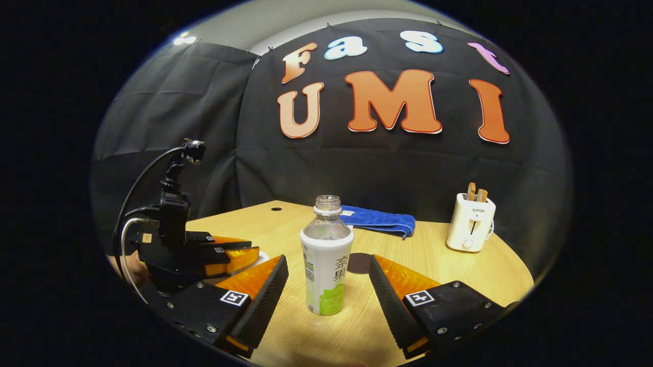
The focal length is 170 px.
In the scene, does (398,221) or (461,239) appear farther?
(398,221)

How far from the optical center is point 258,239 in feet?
1.59

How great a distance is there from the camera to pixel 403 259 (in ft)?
1.17

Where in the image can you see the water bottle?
(327,255)

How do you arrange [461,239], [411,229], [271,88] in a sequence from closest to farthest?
[461,239] → [411,229] → [271,88]

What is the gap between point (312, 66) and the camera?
1.981 ft

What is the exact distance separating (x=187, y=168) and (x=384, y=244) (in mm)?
1051

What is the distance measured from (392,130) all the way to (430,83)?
27.2 centimetres

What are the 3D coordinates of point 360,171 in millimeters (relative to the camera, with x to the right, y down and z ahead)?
(129, -74, 623)

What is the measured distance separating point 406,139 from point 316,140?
1.227 feet

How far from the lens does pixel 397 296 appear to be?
71 mm

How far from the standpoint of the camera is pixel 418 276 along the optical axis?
9.2 centimetres

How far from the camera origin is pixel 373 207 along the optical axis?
24.77 inches

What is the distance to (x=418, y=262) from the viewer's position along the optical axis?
324mm

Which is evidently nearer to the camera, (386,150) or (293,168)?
(386,150)

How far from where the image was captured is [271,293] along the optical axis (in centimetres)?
8.7

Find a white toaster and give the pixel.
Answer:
[470, 222]

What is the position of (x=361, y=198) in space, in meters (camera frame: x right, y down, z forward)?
(0.136, 0.047, 0.645)

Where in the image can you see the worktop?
[474, 270]

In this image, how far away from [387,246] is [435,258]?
0.500 feet
